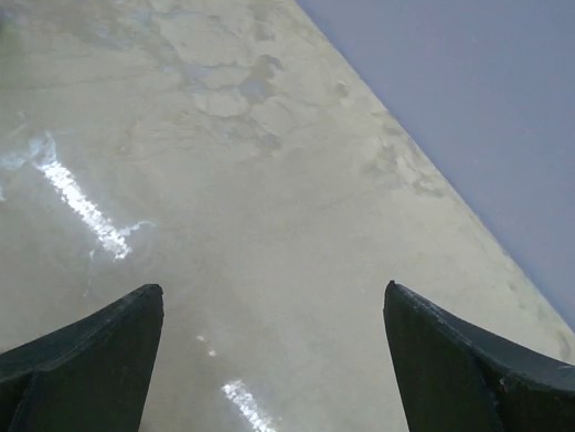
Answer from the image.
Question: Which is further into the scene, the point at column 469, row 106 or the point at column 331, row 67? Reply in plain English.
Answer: Measured from the camera, the farther of the point at column 469, row 106 and the point at column 331, row 67 is the point at column 331, row 67.

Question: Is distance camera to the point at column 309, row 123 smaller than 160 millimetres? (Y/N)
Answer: N

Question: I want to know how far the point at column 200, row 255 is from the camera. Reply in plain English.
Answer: Looking through the camera, the point at column 200, row 255 is about 315 millimetres away.

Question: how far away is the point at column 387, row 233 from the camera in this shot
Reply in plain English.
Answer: The photo places the point at column 387, row 233 at a depth of 357 millimetres.

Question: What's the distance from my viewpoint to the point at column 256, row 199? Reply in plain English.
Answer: The depth of the point at column 256, row 199 is 336 millimetres.

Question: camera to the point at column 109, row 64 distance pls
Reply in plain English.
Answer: From the viewpoint of this photo, the point at column 109, row 64 is 333 millimetres away.

